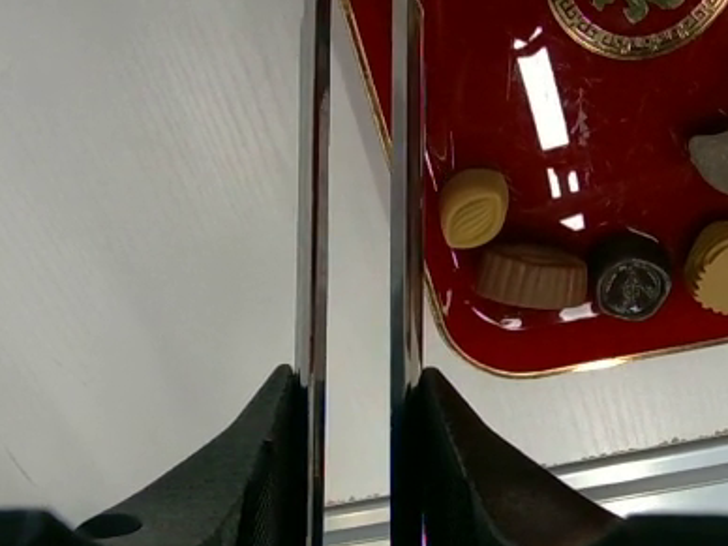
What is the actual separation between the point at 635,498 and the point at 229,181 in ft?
0.67

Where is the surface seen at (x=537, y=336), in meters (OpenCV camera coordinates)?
(0.059, 0.022, 0.250)

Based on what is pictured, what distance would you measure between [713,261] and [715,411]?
7.9cm

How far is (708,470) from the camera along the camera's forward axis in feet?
0.94

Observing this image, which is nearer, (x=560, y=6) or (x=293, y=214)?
(x=560, y=6)

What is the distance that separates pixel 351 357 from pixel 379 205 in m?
0.06

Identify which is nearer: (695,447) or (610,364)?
(610,364)

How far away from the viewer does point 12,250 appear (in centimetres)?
27.4

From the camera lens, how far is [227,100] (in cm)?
23.8

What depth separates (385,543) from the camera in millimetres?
325

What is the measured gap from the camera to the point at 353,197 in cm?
24.9

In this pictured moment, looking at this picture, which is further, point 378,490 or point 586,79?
point 378,490

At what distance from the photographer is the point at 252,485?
88 millimetres

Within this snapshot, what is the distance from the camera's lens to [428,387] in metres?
0.13

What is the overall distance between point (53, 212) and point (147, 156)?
0.04 metres

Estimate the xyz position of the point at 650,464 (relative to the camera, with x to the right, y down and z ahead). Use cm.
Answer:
(11.4, 7.6, 28.9)

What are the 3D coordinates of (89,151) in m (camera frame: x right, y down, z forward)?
(-0.093, -0.041, 0.252)

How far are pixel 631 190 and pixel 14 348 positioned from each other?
241mm

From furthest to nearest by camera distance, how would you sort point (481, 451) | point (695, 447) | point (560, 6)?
point (695, 447), point (560, 6), point (481, 451)

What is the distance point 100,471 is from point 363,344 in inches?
5.51

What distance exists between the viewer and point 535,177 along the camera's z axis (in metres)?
0.24

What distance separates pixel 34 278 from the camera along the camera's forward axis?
0.28 metres

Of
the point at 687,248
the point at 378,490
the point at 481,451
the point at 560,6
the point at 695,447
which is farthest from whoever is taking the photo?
the point at 378,490
